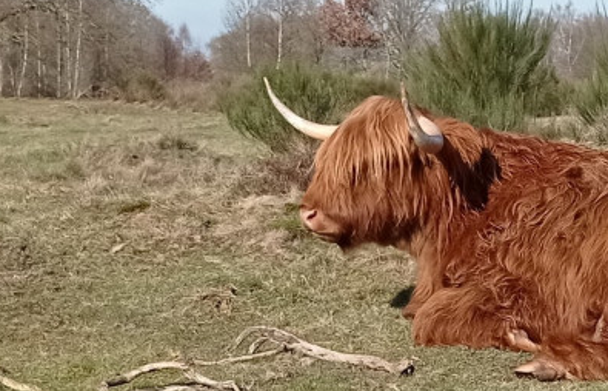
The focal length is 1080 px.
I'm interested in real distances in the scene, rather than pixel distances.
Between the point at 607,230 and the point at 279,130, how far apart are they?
24.0 feet

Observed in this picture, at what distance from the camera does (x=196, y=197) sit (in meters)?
9.78

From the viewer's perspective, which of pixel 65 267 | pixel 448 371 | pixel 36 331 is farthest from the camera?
pixel 65 267

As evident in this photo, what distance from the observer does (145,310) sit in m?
6.67

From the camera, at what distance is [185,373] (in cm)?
486

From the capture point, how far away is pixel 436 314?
5.02 metres

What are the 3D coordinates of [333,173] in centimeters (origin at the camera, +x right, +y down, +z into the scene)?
(14, -11, 514)

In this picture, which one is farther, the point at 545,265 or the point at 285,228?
the point at 285,228

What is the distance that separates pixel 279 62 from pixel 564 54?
576 cm

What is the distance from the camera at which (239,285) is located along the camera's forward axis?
7104 mm

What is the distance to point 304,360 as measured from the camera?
5.11m

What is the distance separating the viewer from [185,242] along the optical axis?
8389 mm

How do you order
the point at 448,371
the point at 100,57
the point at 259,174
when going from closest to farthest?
1. the point at 448,371
2. the point at 259,174
3. the point at 100,57

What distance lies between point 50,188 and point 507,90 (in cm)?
457

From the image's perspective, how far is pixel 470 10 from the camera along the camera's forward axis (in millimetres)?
10372

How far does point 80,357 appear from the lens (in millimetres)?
5674

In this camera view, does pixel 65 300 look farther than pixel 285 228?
No

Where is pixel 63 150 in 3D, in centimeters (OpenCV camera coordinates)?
(-311, -60, 1422)

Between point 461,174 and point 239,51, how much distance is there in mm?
46471

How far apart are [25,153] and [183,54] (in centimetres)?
5182

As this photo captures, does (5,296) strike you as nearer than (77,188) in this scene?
Yes

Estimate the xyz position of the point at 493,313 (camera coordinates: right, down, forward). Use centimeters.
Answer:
(85, 52, 483)

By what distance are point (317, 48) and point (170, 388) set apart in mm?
14348
